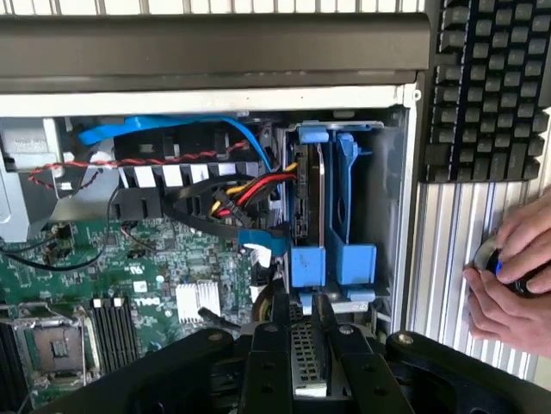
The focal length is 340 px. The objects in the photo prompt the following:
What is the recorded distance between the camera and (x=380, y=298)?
24.1cm

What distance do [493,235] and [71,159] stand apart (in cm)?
43.4

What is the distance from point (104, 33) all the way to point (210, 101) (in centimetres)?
6.0

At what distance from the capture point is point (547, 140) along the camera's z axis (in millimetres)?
373

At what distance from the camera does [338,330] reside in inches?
4.31

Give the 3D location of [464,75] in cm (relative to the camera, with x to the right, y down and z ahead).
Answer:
(17.9, -12.8, 31.7)

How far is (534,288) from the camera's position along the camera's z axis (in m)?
0.348

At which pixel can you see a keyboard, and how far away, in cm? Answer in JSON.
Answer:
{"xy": [486, 85], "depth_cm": 31.8}

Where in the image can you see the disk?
(308, 358)

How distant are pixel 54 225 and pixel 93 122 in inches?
7.76

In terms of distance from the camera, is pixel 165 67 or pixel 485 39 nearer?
pixel 165 67

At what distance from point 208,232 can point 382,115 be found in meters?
0.121

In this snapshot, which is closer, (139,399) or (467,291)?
(139,399)

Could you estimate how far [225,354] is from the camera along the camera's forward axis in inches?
3.82

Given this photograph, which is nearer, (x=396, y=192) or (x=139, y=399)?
(x=139, y=399)

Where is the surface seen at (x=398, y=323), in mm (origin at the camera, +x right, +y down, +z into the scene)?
(82, 75, 224)

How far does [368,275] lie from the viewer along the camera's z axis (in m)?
0.222

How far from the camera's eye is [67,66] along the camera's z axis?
166mm

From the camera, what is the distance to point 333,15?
17.4 centimetres
